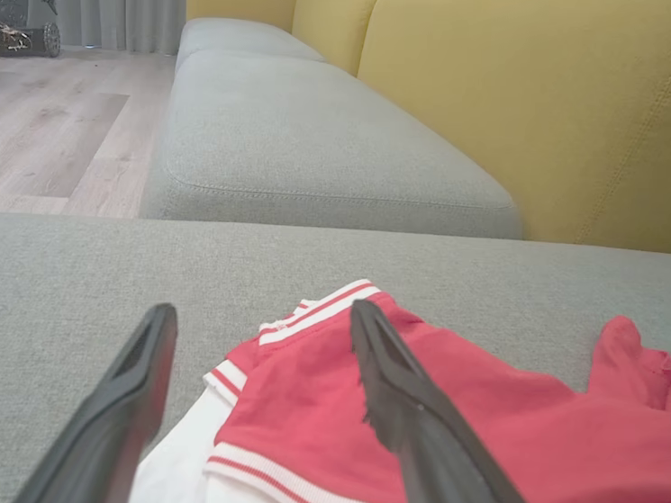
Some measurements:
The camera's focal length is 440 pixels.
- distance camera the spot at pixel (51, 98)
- roughly 186.1 cm
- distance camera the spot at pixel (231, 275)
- roughly 31.6 cm
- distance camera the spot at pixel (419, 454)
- roughly 7.0 cm
